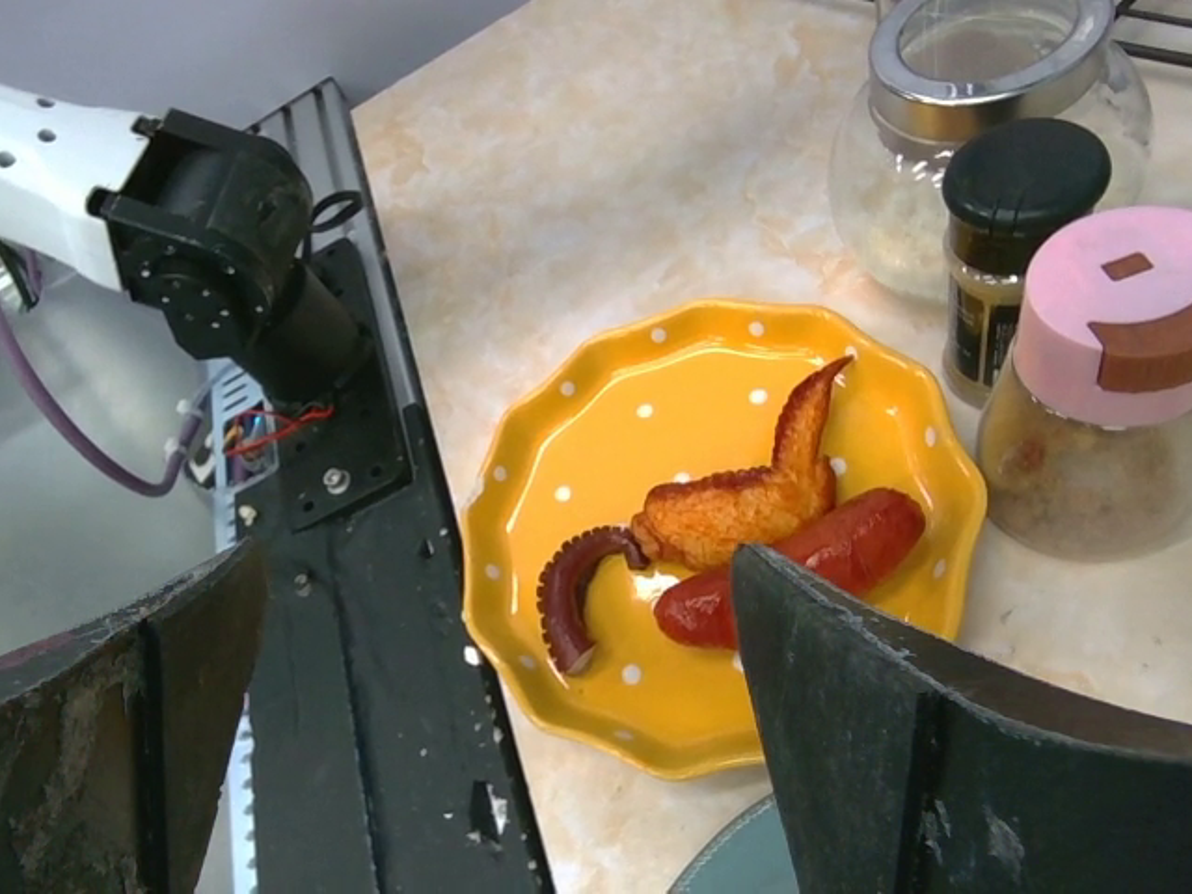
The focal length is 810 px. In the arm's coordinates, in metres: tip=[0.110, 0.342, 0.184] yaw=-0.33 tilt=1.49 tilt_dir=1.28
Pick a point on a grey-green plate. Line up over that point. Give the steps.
Grey-green plate: pixel (745, 857)
Going straight down, the gripper lands at: (683, 758)
Error right in the image ~ 0.015 m
Error up in the image ~ -0.030 m
Image right, in the arm's axes = (cos(yaw), sin(yaw)) = (cos(-0.33), sin(-0.33)) = (0.946, -0.324)
Image up, in the arm's axes = (-sin(yaw), cos(yaw)) = (0.324, 0.946)
Move = error right * image right + error up * image up = 0.015 * (0.946, -0.324) + (-0.030) * (0.324, 0.946) = (0.004, -0.033) m
Goal = tip + move = (0.110, 0.342) + (0.004, -0.033) = (0.114, 0.309) m
Length of the move = sqrt(0.004**2 + (-0.033)**2) = 0.033 m
Lined up before the move (within 0.02 m)? 0.033 >= 0.02, so no
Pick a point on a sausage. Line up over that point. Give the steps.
Sausage: pixel (855, 544)
Going straight down, the gripper lands at: (683, 758)
Error right in the image ~ 0.068 m
Error up in the image ~ 0.056 m
Image right, in the arm's axes = (cos(yaw), sin(yaw)) = (cos(-0.33), sin(-0.33)) = (0.946, -0.324)
Image up, in the arm's axes = (-sin(yaw), cos(yaw)) = (0.324, 0.946)
Move = error right * image right + error up * image up = 0.068 * (0.946, -0.324) + 0.056 * (0.324, 0.946) = (0.082, 0.031) m
Goal = tip + move = (0.110, 0.342) + (0.082, 0.031) = (0.192, 0.373) m
Length of the move = sqrt(0.082**2 + 0.031**2) = 0.088 m
Lined up before the move (within 0.02 m)? 0.088 >= 0.02, so no
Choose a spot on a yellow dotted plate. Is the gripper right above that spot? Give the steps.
Yellow dotted plate: pixel (658, 408)
Going straight down, the gripper lands at: (683, 758)
Error right in the image ~ 0.005 m (measured in the arm's xy plane; from this camera angle, the point appears left of the landing spot)
Error up in the image ~ 0.149 m
Image right, in the arm's axes = (cos(yaw), sin(yaw)) = (cos(-0.33), sin(-0.33)) = (0.946, -0.324)
Image up, in the arm's axes = (-sin(yaw), cos(yaw)) = (0.324, 0.946)
Move = error right * image right + error up * image up = 0.005 * (0.946, -0.324) + 0.149 * (0.324, 0.946) = (0.053, 0.139) m
Goal = tip + move = (0.110, 0.342) + (0.053, 0.139) = (0.163, 0.481) m
Length of the move = sqrt(0.053**2 + 0.139**2) = 0.149 m
Lined up (within 0.02 m)? 0.149 >= 0.02, so no
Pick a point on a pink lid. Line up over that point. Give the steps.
Pink lid: pixel (1146, 274)
Going straight down, the gripper lands at: (683, 758)
Error right in the image ~ 0.145 m
Error up in the image ~ 0.078 m
Image right, in the arm's axes = (cos(yaw), sin(yaw)) = (cos(-0.33), sin(-0.33)) = (0.946, -0.324)
Image up, in the arm's axes = (-sin(yaw), cos(yaw)) = (0.324, 0.946)
Move = error right * image right + error up * image up = 0.145 * (0.946, -0.324) + 0.078 * (0.324, 0.946) = (0.162, 0.027) m
Goal = tip + move = (0.110, 0.342) + (0.162, 0.027) = (0.272, 0.369) m
Length of the move = sqrt(0.162**2 + 0.027**2) = 0.164 m
Lined up before the move (within 0.02 m)? 0.164 >= 0.02, so no
